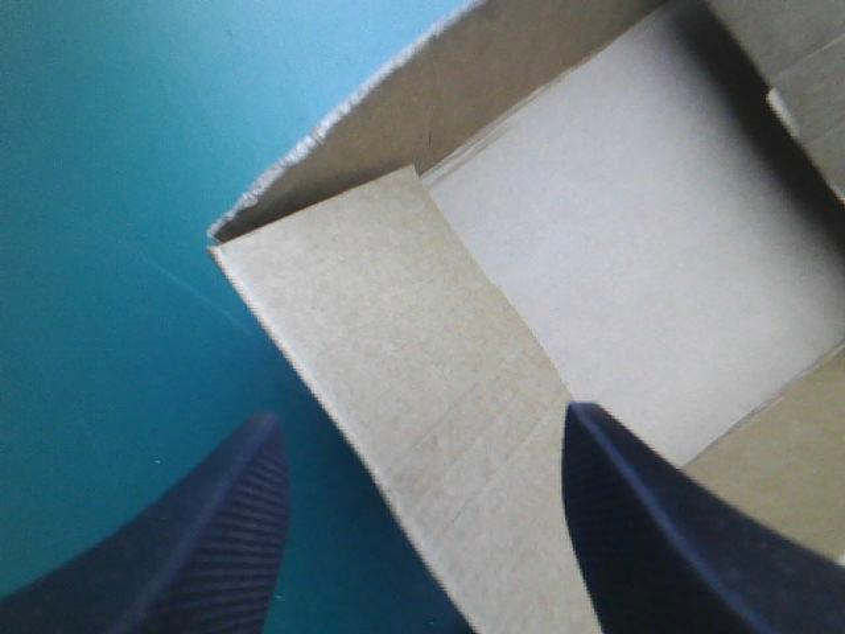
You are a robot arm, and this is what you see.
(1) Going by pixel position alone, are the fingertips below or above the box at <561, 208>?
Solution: In the shot, the fingertips are below the box at <561, 208>.
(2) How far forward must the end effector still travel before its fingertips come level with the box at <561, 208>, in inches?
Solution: 7.3 in.
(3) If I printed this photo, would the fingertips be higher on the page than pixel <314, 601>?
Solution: Yes.
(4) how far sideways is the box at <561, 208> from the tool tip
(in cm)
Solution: Just about 6.5 cm right.
